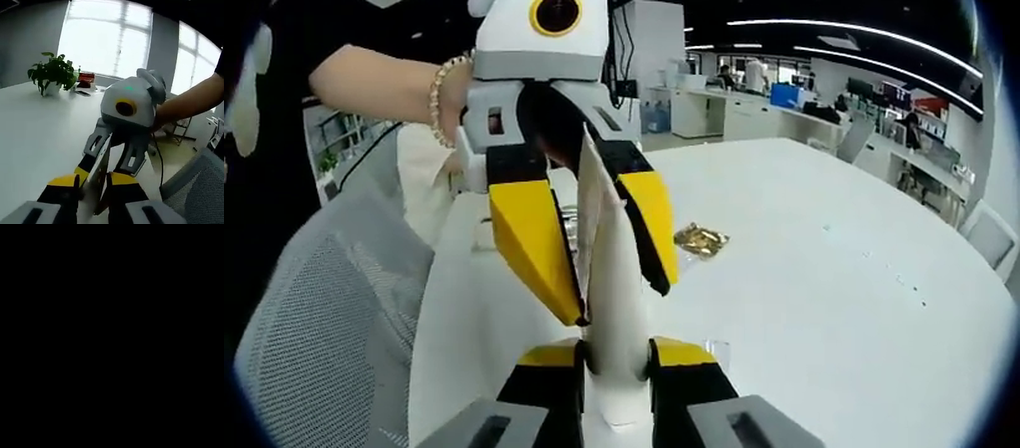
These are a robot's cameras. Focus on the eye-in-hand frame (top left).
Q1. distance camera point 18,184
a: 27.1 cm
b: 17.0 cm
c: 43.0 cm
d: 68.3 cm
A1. b: 17.0 cm

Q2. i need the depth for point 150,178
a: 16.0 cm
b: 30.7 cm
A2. b: 30.7 cm

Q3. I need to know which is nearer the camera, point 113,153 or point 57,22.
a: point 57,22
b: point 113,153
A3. b: point 113,153

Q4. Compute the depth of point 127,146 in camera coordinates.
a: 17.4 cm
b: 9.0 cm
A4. a: 17.4 cm

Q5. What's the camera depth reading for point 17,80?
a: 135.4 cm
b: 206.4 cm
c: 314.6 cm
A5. b: 206.4 cm

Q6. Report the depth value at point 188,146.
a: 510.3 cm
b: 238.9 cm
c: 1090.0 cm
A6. b: 238.9 cm

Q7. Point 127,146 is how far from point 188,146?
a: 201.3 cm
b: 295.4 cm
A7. b: 295.4 cm

